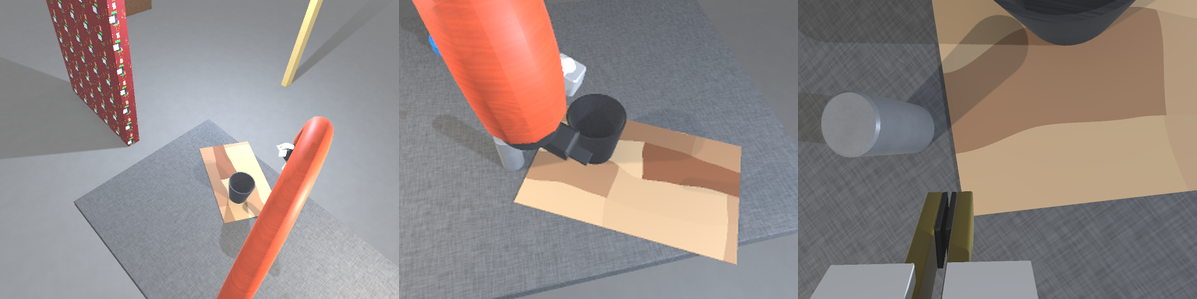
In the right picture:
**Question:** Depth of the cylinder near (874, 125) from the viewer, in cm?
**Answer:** Approximately 16.7 centimeters.

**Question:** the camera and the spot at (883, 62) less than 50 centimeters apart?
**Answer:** Yes.

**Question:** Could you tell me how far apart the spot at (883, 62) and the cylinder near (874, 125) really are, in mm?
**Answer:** Approximately 94 millimeters.

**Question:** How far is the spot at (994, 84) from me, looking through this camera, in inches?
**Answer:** Approximately 8.9 inches.

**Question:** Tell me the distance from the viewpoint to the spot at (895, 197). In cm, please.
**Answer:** Approximately 24.4 centimeters.

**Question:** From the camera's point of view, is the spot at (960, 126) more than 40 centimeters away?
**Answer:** No.

